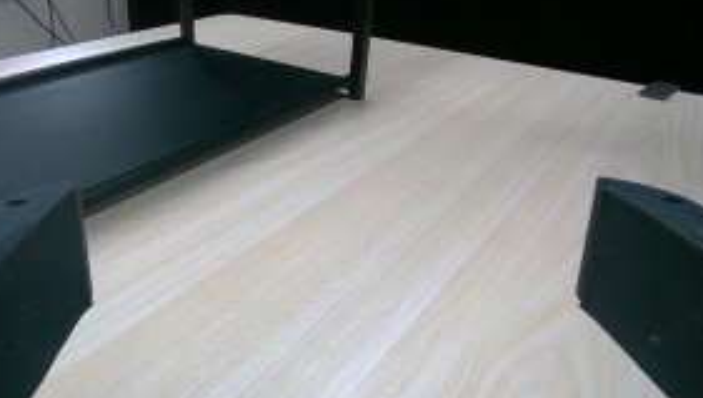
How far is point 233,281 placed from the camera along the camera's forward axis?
0.721ft

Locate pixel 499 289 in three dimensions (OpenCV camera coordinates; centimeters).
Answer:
(5.9, 3.6, 23.1)

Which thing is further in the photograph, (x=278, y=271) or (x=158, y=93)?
(x=158, y=93)

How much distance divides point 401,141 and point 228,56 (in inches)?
8.93

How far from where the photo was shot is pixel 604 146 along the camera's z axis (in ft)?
1.24

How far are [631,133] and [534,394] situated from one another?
28.1 cm

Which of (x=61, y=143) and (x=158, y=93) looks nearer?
(x=61, y=143)

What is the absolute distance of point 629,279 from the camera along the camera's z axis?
0.301 ft

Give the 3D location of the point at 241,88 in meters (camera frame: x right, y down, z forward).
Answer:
(-0.088, -0.088, 0.422)

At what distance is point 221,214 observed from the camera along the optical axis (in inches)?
10.46

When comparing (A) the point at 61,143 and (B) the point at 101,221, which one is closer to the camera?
(B) the point at 101,221

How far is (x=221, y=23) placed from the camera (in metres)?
0.67

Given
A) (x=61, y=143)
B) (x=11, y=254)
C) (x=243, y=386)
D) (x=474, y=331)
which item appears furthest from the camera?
(x=61, y=143)

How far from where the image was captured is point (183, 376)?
0.575 feet

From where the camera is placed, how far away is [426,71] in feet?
1.72

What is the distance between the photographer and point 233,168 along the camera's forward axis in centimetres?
30.9

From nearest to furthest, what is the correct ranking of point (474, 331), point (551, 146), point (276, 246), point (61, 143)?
point (474, 331)
point (276, 246)
point (61, 143)
point (551, 146)

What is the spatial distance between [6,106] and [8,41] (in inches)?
52.63

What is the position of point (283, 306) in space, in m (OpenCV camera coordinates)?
(-0.026, 0.041, 0.209)

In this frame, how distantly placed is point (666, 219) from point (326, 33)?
23.43 inches

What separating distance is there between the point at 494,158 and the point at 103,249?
0.23 meters

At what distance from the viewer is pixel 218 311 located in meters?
0.20

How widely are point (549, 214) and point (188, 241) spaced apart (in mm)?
181
